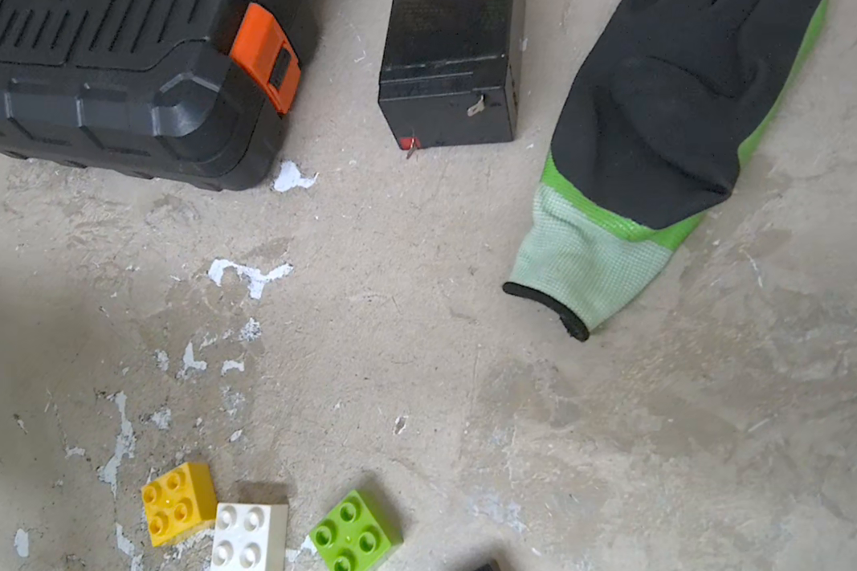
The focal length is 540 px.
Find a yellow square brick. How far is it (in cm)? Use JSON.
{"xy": [180, 501], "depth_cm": 29.3}
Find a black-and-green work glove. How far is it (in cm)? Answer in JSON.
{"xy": [704, 42], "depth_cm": 27.5}
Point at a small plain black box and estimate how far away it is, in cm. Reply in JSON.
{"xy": [447, 95], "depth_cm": 28.1}
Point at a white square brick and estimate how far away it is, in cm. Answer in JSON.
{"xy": [250, 524], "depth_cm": 27.6}
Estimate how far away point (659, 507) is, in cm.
24.4
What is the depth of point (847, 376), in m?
0.24
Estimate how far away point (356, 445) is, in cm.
29.4
